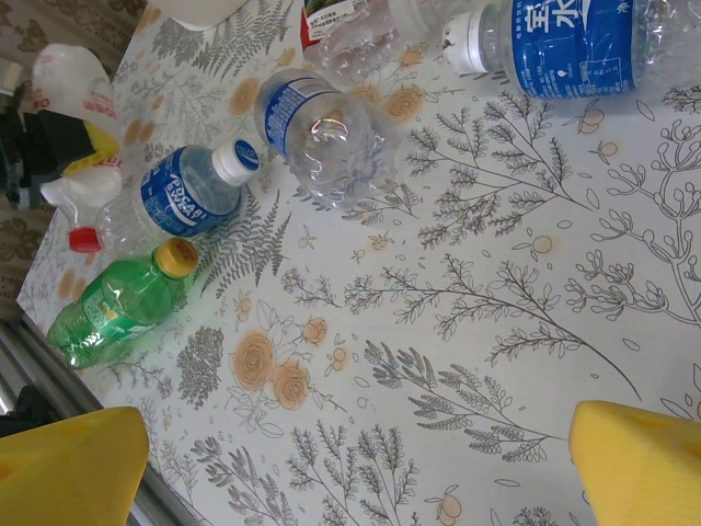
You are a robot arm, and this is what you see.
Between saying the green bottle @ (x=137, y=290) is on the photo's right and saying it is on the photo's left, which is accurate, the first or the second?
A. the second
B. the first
A
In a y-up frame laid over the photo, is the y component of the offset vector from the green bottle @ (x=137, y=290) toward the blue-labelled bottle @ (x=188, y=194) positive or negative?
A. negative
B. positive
B
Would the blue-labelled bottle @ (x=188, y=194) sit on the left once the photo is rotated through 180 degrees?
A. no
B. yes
A
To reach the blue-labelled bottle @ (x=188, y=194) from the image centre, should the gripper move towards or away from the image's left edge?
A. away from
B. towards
B
